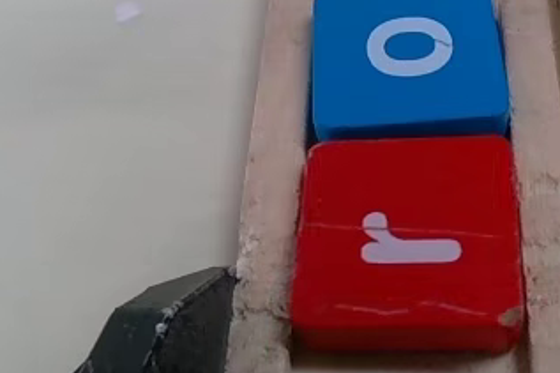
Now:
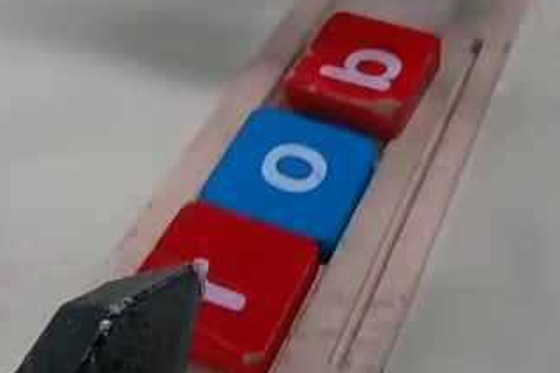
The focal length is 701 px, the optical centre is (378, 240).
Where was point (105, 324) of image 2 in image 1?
on the gripper
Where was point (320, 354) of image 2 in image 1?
moved
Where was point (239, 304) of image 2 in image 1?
moved
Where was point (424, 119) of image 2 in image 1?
moved
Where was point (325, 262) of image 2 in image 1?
moved
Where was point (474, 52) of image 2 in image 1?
moved
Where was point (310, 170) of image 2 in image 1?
moved
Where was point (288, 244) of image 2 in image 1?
moved
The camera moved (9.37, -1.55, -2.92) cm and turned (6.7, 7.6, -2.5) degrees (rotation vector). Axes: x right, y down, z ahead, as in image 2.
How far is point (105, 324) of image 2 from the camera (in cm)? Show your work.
Same point in image 1: it moves with the camera, so can't triangulate
Depth ~ 7.3 cm
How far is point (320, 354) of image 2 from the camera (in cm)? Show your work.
Same point in image 1: it moved, so can't triangulate
Depth ~ 13.6 cm
